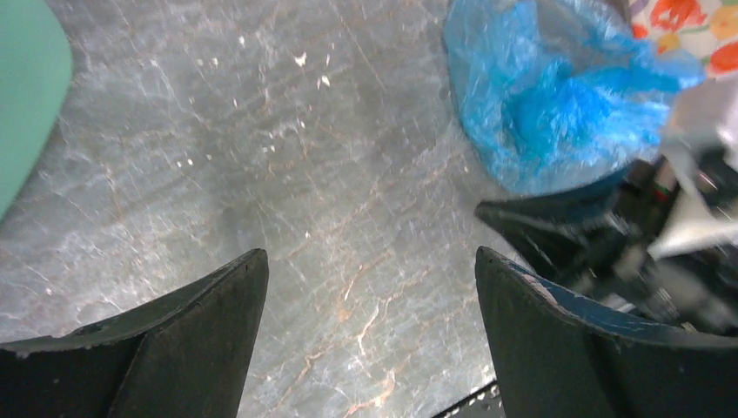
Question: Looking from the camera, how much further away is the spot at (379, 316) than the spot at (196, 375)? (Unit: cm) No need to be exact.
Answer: 25 cm

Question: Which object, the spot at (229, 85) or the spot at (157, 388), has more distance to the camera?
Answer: The spot at (229, 85)

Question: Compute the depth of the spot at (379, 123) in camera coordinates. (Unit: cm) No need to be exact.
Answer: 33 cm

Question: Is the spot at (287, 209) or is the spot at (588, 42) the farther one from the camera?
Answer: The spot at (588, 42)

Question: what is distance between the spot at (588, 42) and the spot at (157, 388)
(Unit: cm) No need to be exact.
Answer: 44 cm

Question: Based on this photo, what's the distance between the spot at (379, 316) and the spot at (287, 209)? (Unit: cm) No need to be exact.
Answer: 13 cm

